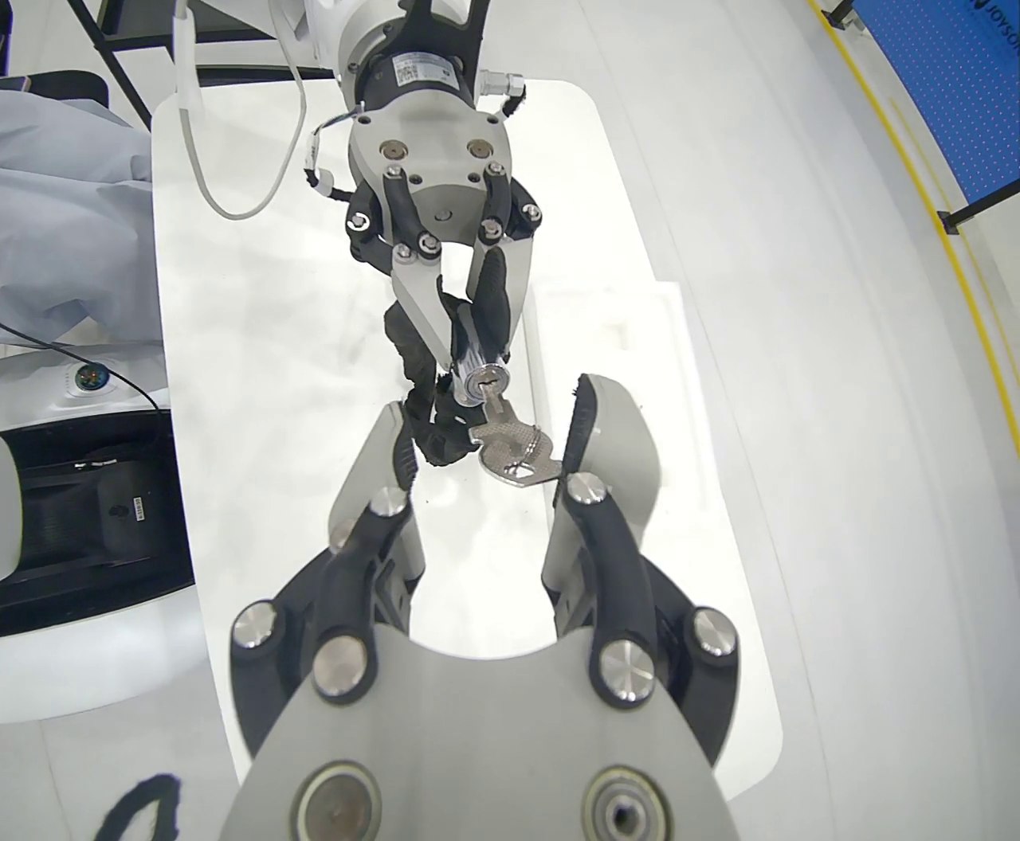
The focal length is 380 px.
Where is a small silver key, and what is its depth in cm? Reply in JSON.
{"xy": [515, 451], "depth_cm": 15.2}
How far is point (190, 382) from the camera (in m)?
0.379
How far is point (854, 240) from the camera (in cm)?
158.9
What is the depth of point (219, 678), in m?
0.336
